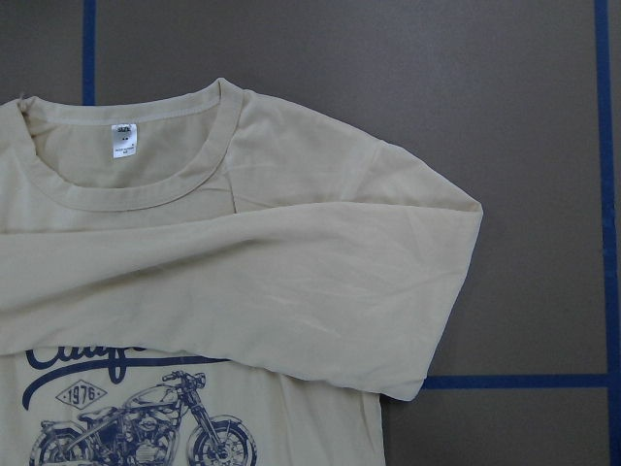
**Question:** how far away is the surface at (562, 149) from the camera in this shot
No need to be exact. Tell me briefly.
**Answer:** The camera sees the surface at (562, 149) at a depth of 337 millimetres.

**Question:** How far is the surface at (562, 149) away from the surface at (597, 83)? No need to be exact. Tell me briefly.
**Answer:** The estimated distance from the surface at (597, 83) to the surface at (562, 149) is 57 millimetres.

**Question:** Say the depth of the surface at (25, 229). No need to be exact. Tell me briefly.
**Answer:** The surface at (25, 229) appears at a camera distance of 352 millimetres.

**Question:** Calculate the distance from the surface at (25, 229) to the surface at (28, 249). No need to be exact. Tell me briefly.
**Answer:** The distance from the surface at (25, 229) to the surface at (28, 249) is 16 millimetres.

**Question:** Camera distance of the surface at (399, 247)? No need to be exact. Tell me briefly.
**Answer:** In camera coordinates, the surface at (399, 247) has a depth of 333 millimetres.

